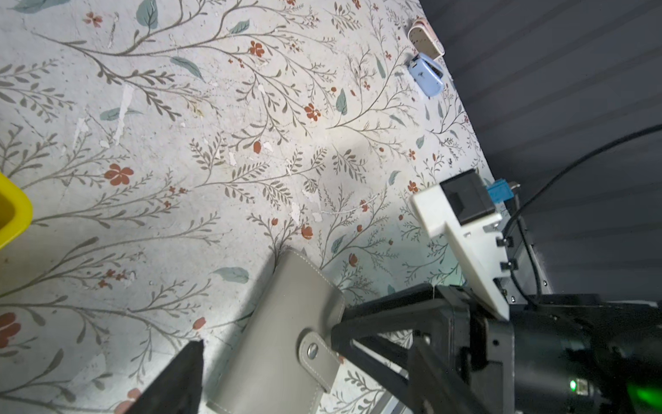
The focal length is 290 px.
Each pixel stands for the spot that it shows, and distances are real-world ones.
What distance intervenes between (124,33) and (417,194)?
0.757 feet

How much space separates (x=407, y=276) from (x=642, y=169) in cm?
42.0

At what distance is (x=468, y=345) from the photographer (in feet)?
0.594

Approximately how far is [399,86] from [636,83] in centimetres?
33.3

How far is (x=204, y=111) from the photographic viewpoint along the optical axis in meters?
0.212

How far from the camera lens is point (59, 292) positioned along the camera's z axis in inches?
5.48

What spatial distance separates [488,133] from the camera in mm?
579

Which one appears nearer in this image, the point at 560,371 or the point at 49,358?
the point at 49,358

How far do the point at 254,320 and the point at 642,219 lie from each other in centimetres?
60.7

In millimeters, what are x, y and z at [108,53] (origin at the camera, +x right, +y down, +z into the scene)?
(-149, -95, 175)

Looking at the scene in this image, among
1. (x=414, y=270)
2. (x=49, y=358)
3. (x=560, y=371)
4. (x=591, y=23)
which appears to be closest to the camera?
(x=49, y=358)

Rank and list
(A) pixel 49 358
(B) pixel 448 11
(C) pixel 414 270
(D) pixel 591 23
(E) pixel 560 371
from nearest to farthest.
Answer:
(A) pixel 49 358 → (E) pixel 560 371 → (C) pixel 414 270 → (D) pixel 591 23 → (B) pixel 448 11

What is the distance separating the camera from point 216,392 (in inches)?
6.63

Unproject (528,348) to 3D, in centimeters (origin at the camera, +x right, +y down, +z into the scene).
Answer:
(11.4, 7.7, 18.5)

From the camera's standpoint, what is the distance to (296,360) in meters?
0.196

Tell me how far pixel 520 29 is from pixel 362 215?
446 millimetres

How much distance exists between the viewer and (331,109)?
12.18 inches

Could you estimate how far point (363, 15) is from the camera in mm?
396

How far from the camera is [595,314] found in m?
0.207

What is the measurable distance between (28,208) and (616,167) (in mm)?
682

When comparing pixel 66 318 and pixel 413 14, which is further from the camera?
pixel 413 14

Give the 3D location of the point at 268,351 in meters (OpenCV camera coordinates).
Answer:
(-0.039, 0.083, 0.180)
